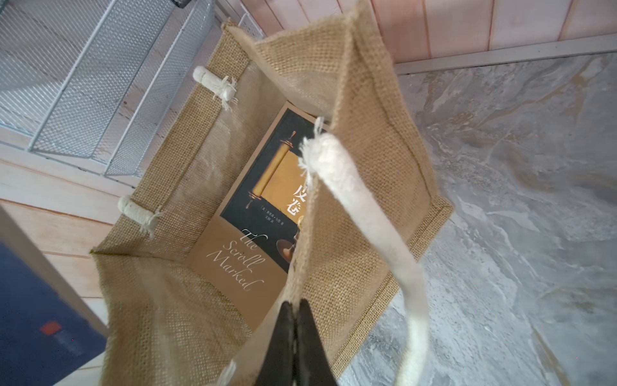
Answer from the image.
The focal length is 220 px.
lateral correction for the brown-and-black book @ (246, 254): left
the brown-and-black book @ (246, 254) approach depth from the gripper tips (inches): 5
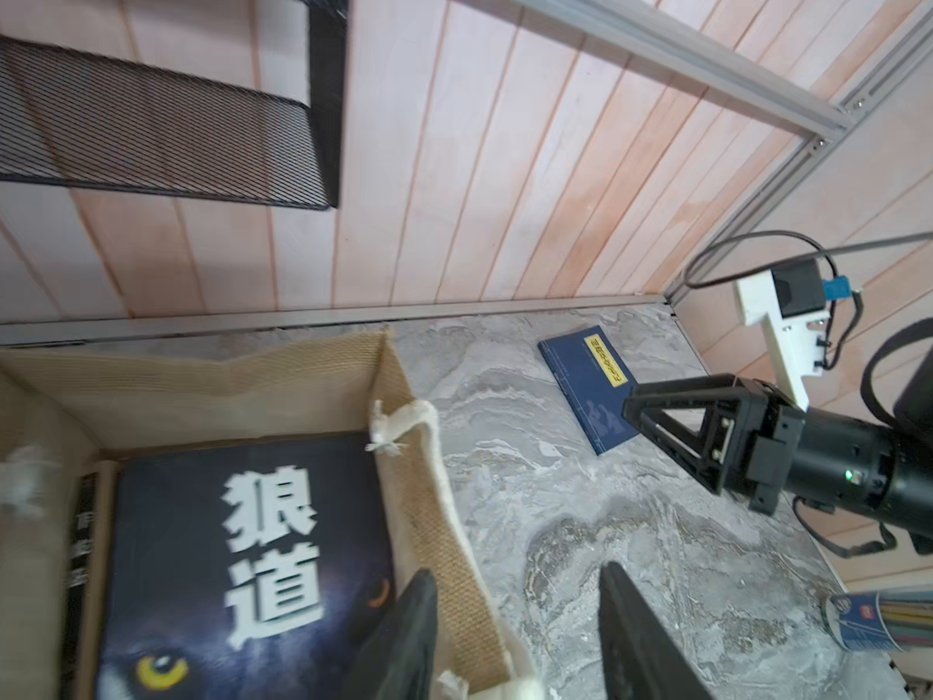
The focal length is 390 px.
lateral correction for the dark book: left
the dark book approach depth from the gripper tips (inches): 4
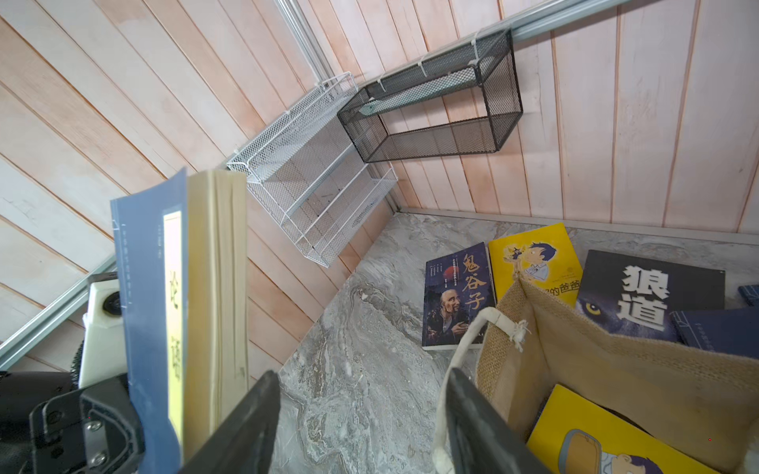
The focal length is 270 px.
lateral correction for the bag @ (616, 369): right
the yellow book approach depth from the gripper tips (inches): 5
